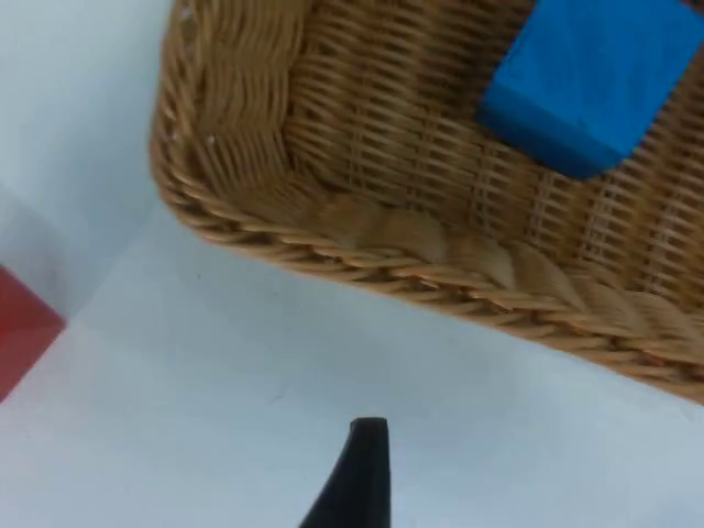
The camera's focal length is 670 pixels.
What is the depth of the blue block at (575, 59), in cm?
20.9
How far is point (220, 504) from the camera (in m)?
0.289
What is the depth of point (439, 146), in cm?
27.5
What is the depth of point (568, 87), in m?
0.219
